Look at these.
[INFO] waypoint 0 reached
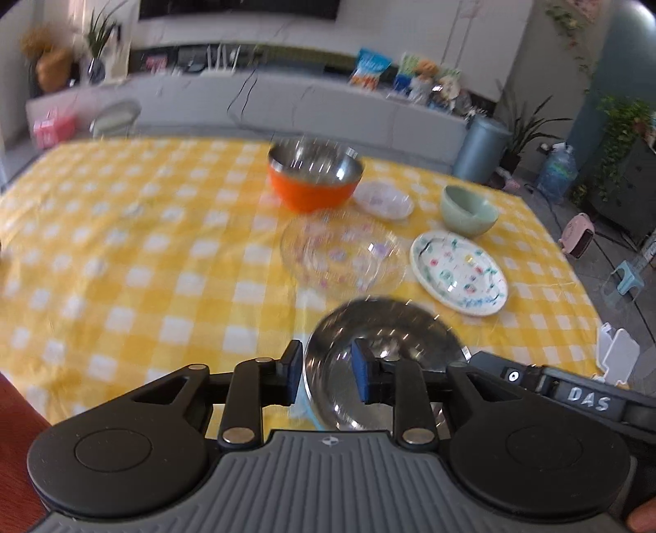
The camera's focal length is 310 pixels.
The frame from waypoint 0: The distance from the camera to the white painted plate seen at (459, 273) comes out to 37.9 cm.
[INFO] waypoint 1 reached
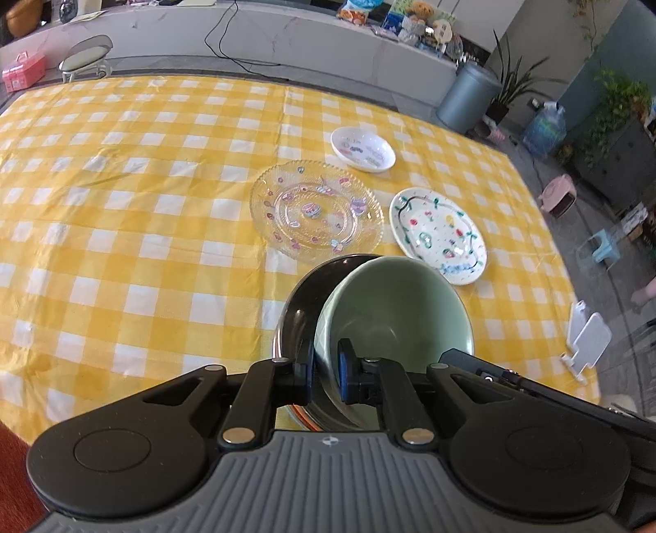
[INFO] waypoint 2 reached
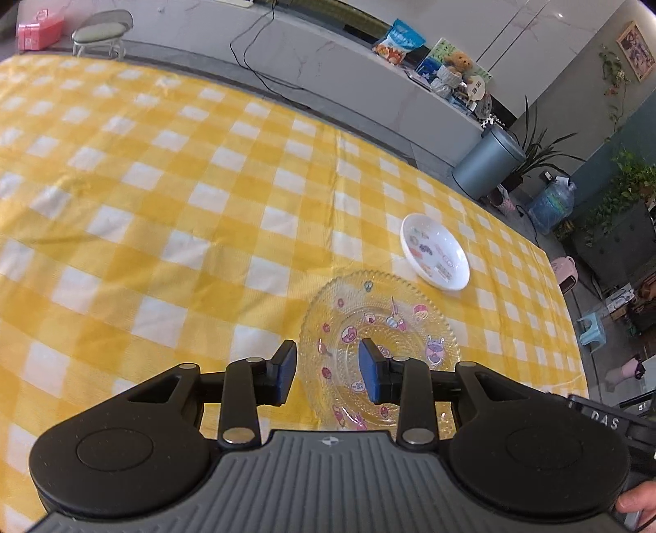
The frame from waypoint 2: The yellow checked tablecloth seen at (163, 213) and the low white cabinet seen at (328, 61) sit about 137.8 cm from each other.
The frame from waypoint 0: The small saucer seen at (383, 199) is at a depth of 46.6 cm.
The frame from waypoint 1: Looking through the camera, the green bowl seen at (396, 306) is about 18.2 cm away.
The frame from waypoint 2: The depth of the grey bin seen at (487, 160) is 135.2 cm.
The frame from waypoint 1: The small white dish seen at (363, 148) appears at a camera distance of 42.1 cm.
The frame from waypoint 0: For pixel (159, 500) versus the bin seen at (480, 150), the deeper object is the bin seen at (480, 150).
